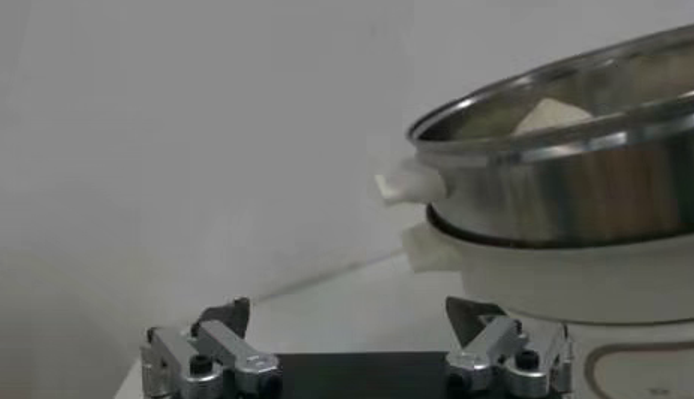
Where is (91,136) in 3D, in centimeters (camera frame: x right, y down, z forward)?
(-35.2, -8.6, 65.6)

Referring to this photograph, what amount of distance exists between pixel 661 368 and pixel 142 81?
0.634m

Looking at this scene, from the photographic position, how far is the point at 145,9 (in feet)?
2.053

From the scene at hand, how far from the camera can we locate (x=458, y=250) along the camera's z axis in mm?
370

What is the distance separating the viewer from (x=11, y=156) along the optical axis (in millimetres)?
645

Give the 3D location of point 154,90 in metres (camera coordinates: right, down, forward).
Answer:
(-0.263, -0.149, 0.654)

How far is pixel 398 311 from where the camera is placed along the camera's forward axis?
60.9cm

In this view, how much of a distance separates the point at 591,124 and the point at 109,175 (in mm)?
620

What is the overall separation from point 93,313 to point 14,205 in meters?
0.195

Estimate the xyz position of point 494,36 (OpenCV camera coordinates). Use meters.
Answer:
(0.209, -0.232, 0.706)

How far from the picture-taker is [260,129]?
27.27 inches

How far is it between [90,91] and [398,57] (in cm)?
42.6

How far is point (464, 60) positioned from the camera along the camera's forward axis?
0.710 meters

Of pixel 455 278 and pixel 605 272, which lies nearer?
pixel 605 272

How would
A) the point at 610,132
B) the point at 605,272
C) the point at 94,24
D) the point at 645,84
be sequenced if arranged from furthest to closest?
the point at 94,24 → the point at 645,84 → the point at 605,272 → the point at 610,132

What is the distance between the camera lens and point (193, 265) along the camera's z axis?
0.734 m

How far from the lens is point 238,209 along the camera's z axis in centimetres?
72.1

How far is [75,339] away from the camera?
737mm

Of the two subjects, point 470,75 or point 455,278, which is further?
point 470,75

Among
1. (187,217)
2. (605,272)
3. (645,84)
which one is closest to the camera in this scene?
(605,272)

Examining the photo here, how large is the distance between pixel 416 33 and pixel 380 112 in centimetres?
12.0

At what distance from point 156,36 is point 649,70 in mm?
569

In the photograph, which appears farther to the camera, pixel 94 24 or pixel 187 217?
pixel 187 217
